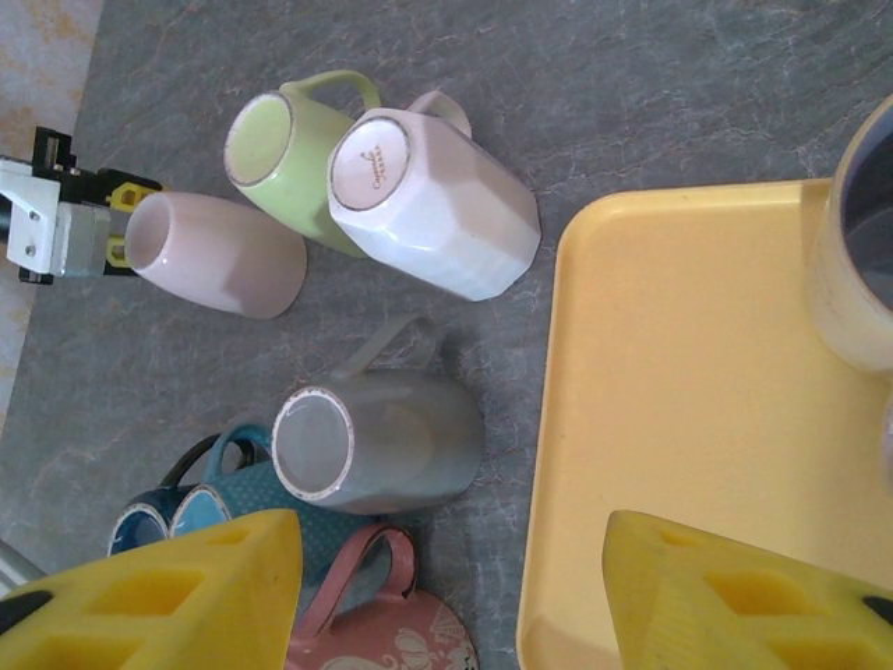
From the camera's view, is the claim 'the light blue mug at pixel 243,492 is not left of the pink handle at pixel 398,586' mistaken?
Answer: yes
Which side of the pink handle, left or right in the image, would need padding to protect it from a sideways knock against the light blue mug at pixel 243,492?
Answer: left
Would turning the camera right reduce the error in centring the yellow tray at pixel 702,411?
Answer: yes
